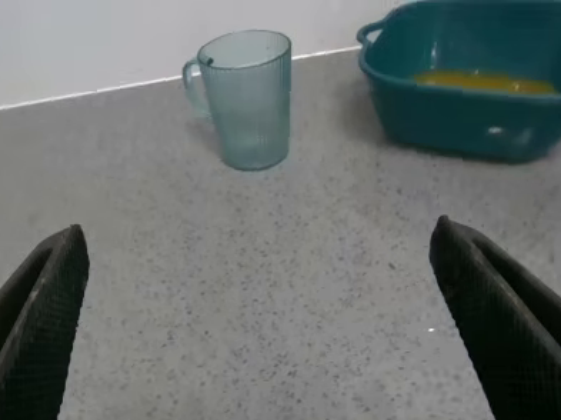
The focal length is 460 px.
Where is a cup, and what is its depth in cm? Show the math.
Position in the image: (249, 99)
Endpoints: (236, 32), (236, 169)
Size in the image = 169 - 32 = 137 px
True size: about 12.8 cm
Distance = focal length * true size / size in the image = 460 * 12.8 / 137 = 43.0 cm
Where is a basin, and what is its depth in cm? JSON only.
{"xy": [493, 122], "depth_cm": 36.9}
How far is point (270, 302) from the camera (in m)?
0.340
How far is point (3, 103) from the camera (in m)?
0.655
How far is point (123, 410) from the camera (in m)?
0.294
